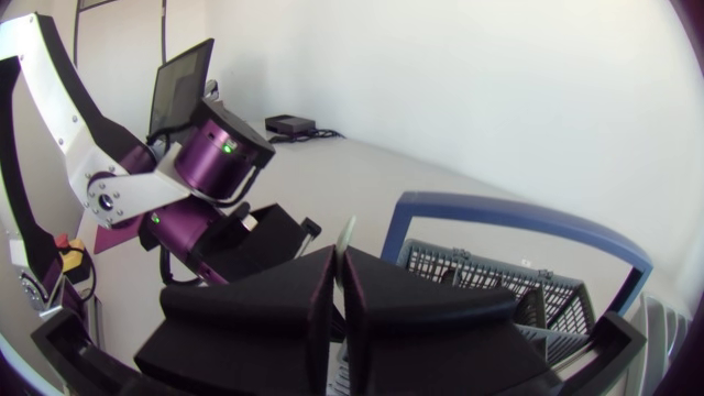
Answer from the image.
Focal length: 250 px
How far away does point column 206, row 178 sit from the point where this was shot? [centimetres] about 15.4 centimetres
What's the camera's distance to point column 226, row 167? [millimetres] about 157 millimetres
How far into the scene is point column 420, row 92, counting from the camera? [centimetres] about 68.9 centimetres
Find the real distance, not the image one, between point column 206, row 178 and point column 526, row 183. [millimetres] about 694 millimetres
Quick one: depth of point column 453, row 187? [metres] about 0.603 metres
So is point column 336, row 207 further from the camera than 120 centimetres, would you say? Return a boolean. false
